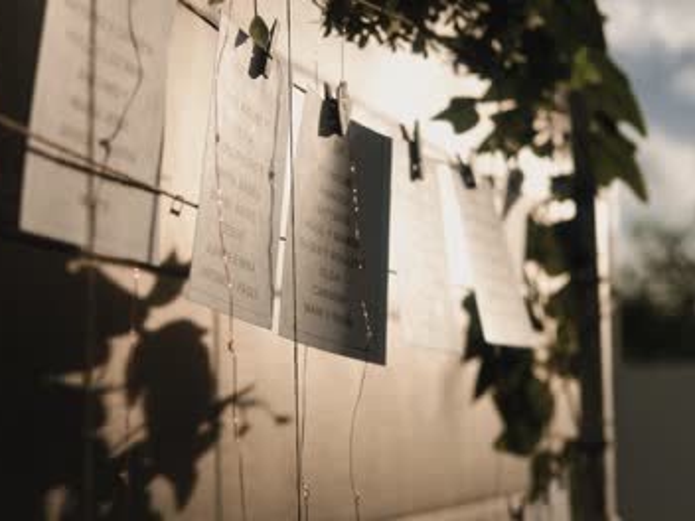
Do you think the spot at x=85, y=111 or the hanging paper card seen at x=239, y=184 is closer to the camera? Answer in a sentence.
Between the hanging paper card seen at x=239, y=184 and the spot at x=85, y=111, the nearer to the camera turns out to be the spot at x=85, y=111.
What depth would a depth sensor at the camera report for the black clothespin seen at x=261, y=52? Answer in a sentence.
The camera sees the black clothespin seen at x=261, y=52 at a depth of 97.1 centimetres.
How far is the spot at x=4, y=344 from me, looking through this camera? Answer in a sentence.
Measured from the camera, the spot at x=4, y=344 is 87.6 centimetres away.
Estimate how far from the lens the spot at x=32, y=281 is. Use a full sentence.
The distance from the camera to the spot at x=32, y=281 comes out to 89.7 centimetres.
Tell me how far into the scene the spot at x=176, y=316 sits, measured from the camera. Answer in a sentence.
The spot at x=176, y=316 has a depth from the camera of 103.5 centimetres.
